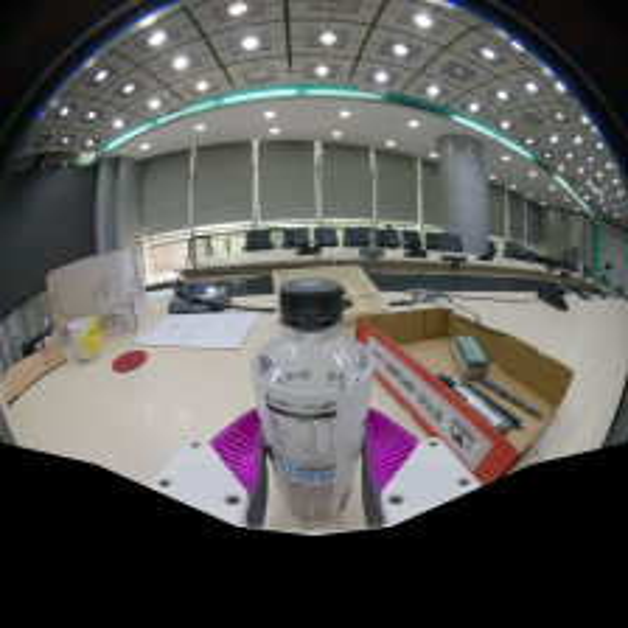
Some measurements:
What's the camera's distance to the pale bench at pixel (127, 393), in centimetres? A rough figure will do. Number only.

29

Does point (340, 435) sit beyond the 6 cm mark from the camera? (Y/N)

Y

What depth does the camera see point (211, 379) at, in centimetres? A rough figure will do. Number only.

36

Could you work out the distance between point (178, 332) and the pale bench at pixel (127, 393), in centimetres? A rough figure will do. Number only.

25

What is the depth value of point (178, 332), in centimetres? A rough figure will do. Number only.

53

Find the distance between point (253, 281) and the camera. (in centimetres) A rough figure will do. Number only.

194

